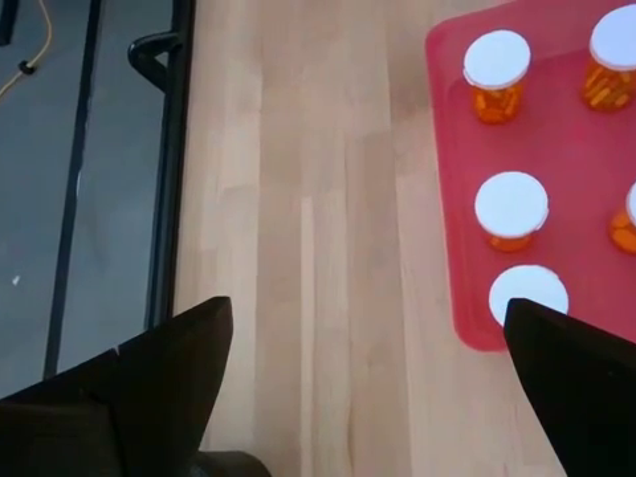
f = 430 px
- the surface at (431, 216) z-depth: 371 millimeters.
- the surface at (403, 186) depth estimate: 387 millimeters.
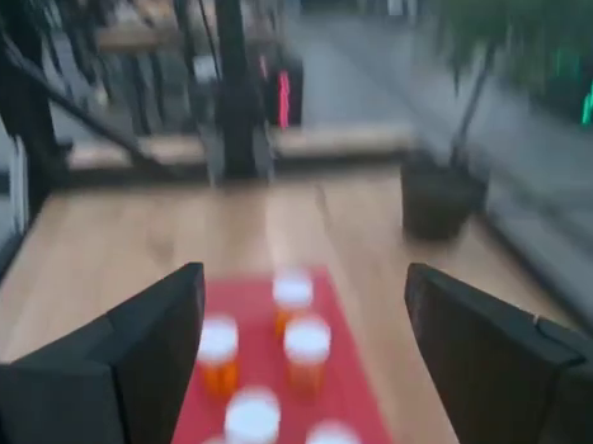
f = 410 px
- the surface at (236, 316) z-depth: 502 millimeters.
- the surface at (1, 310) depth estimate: 489 millimeters.
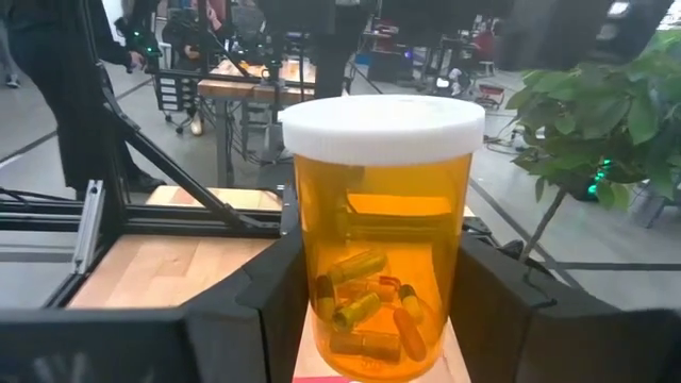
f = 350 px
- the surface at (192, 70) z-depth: 1887 millimeters.
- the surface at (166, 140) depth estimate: 3030 millimeters.
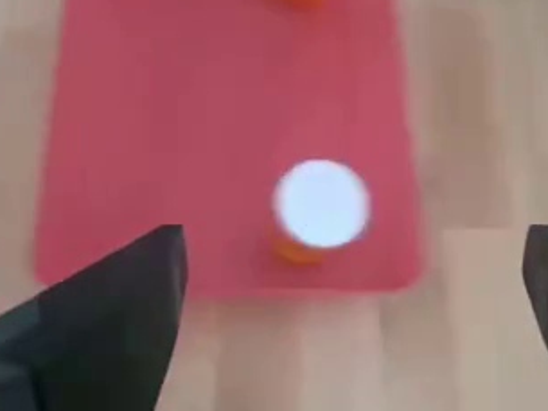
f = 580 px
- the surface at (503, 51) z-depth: 411 millimeters.
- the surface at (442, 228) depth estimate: 365 millimeters.
